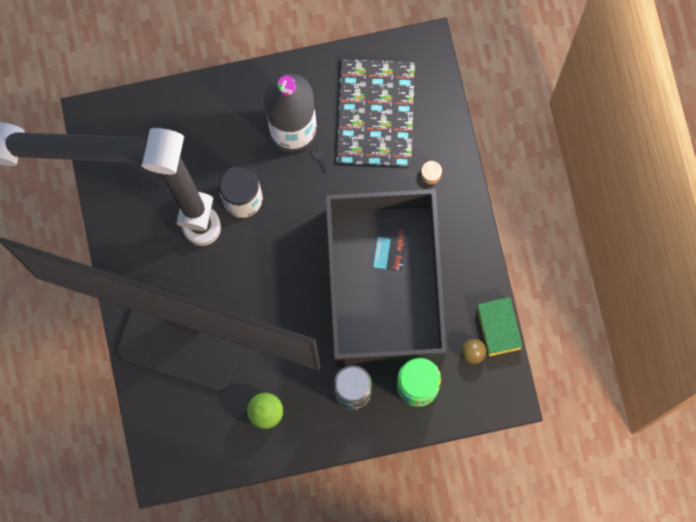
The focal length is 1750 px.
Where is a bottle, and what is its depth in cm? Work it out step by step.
Pixel: (291, 113)
Endpoints: (267, 116), (314, 111)
Size in the image = √((314 - 267)² + (116 - 111)²) = 47 px
Actual size ≈ 8.9 cm
Depth = focal length × actual size / size in the image = 1750 × 8.9 / 47 = 331.4 cm
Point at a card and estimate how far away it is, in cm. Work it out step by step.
Pixel: (391, 246)
Endpoints: (387, 268), (394, 225)
Size in the image = √((394 - 387)² + (268 - 225)²) = 44 px
Actual size ≈ 8.3 cm
Depth = focal length × actual size / size in the image = 1750 × 8.3 / 44 = 330.1 cm
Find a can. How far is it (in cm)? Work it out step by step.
Pixel: (240, 191)
Endpoints: (221, 196), (259, 187)
Size in the image = √((259 - 221)² + (196 - 187)²) = 39 px
Actual size ≈ 7.1 cm
Depth = focal length × actual size / size in the image = 1750 × 7.1 / 39 = 318.6 cm
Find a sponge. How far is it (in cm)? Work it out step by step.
Pixel: (499, 326)
Endpoints: (493, 301), (505, 352)
Size in the image = √((505 - 493)² + (352 - 301)²) = 52 px
Actual size ≈ 9.7 cm
Depth = focal length × actual size / size in the image = 1750 × 9.7 / 52 = 326.4 cm
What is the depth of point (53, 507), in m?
4.046
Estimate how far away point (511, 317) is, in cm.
323.1
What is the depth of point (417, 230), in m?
3.292
